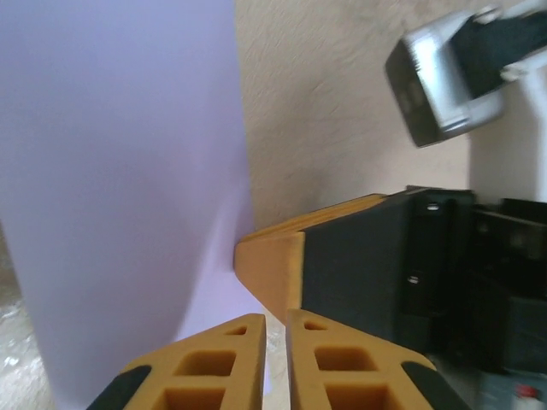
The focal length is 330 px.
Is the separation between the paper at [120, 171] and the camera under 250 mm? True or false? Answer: True.
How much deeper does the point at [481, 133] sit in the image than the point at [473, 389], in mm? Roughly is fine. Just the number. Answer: 38
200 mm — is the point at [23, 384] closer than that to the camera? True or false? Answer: True.
